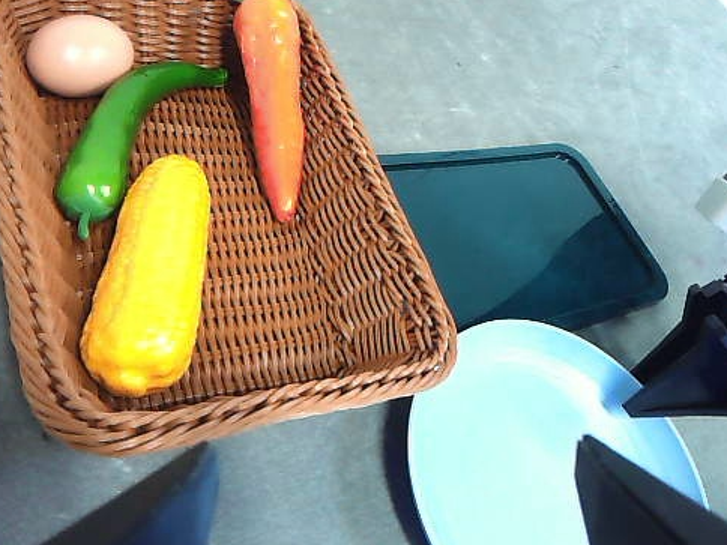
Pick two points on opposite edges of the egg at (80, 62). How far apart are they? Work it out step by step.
Actual size ≈ 4.3 cm
Edge pixels: (80, 15), (80, 96)
Size in pixels = 96 − 15 = 81 px
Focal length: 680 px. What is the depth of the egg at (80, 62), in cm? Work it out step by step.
Depth = focal length × actual size ÷ size in pixels = 680 × 4.3 ÷ 81 = 36.1 cm
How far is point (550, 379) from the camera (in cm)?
45.1
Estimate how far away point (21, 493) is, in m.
0.289
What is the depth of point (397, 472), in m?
0.369
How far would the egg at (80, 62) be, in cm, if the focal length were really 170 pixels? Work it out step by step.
Depth = focal length × actual size ÷ size in pixels = 170 × 4.3 ÷ 81 = 9.0 cm
